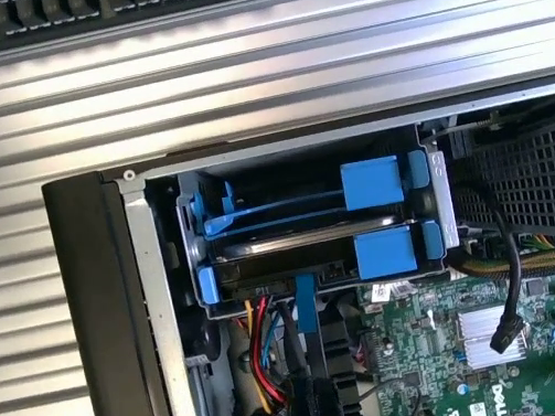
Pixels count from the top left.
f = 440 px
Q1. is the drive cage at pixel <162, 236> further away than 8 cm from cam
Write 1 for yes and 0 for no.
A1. 1

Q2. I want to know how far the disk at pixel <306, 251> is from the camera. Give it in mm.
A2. About 205 mm.

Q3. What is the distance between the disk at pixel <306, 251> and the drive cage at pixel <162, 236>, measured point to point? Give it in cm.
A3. About 6.6 cm.

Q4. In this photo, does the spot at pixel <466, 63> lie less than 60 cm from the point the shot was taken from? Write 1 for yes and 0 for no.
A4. 1

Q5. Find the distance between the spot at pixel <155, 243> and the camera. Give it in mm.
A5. About 188 mm.

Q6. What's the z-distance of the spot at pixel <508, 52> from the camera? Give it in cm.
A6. About 36.0 cm.

